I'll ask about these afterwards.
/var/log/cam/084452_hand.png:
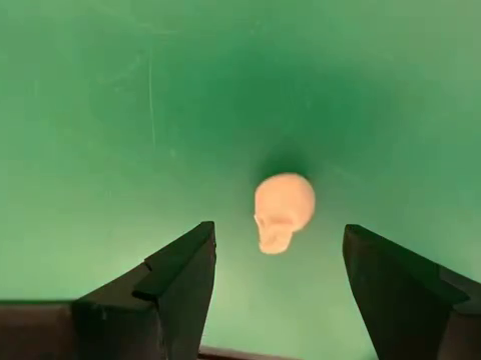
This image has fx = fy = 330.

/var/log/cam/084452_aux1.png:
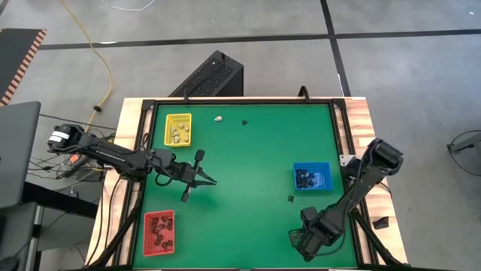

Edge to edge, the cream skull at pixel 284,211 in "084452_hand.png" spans 2.2 cm.
